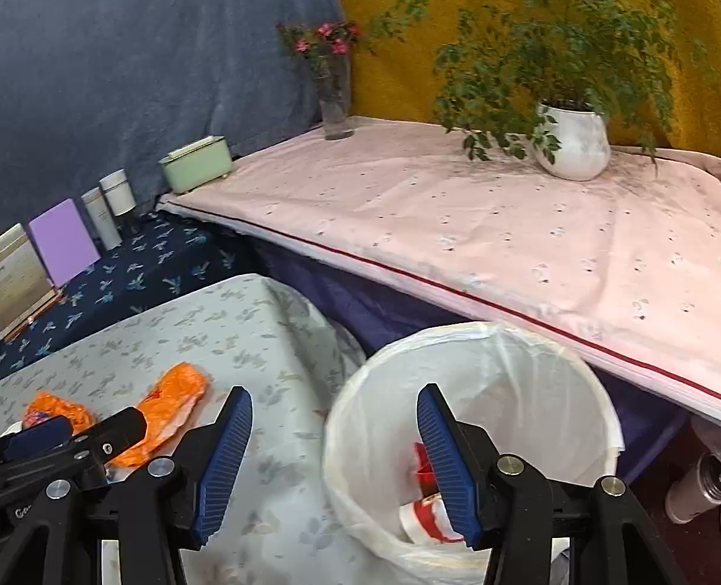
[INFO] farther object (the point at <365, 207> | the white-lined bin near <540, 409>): the point at <365, 207>
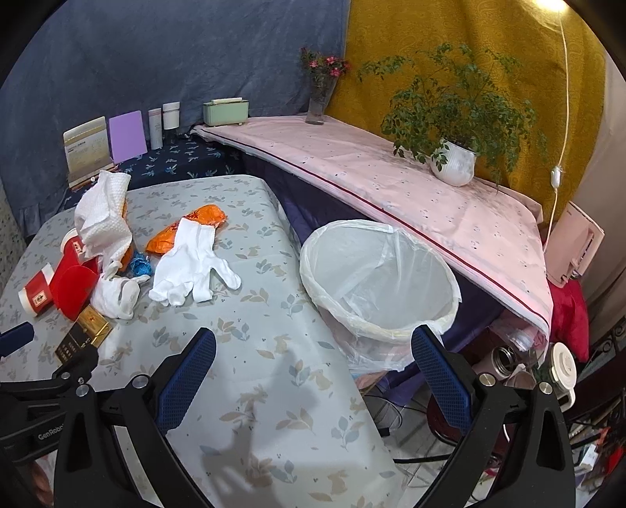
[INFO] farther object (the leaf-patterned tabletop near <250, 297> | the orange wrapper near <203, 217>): the orange wrapper
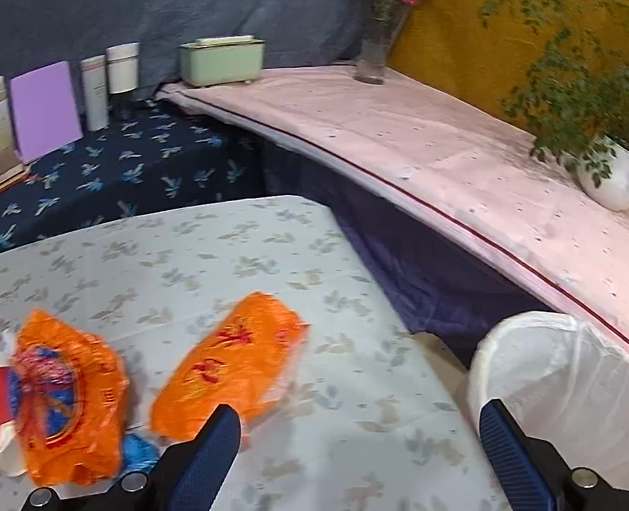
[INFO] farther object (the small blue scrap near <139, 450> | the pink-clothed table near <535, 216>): the pink-clothed table
